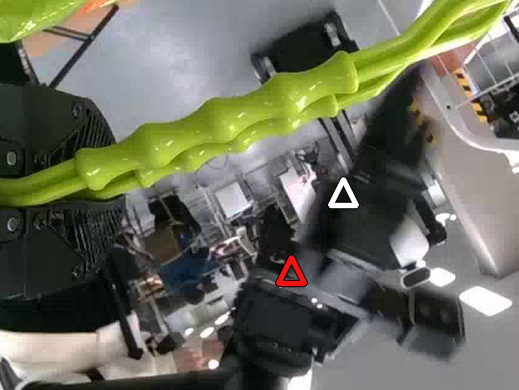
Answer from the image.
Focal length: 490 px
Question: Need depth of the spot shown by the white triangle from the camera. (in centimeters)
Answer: 32.4 centimetres

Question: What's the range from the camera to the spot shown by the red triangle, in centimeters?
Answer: 35.0 centimetres

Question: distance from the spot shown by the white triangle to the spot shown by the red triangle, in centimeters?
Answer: 7.0 centimetres

